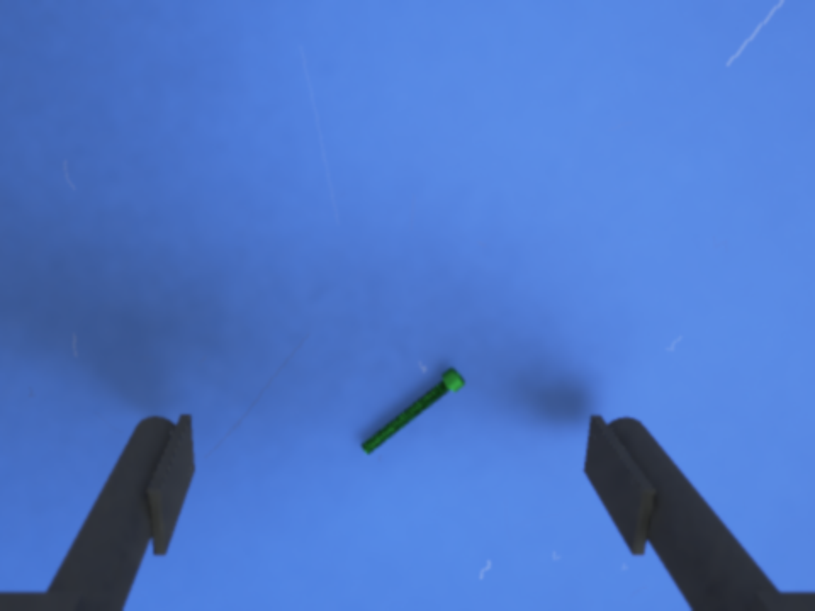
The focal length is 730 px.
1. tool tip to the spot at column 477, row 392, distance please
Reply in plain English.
Distance from the fingertips to the spot at column 477, row 392: 2.3 cm.
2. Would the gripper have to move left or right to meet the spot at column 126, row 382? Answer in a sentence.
The spot at column 126, row 382 lies to the gripper's left.
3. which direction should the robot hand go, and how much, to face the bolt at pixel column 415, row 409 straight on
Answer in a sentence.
In the wrist camera view, aligning the jaws with the bolt at pixel column 415, row 409 takes a move of 0.6 cm right and 0.2 cm up.
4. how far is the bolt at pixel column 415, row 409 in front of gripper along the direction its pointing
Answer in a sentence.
Ignoring sideways offset, the bolt at pixel column 415, row 409 is ahead of the fingertips along the tool axis by 0.9 cm.
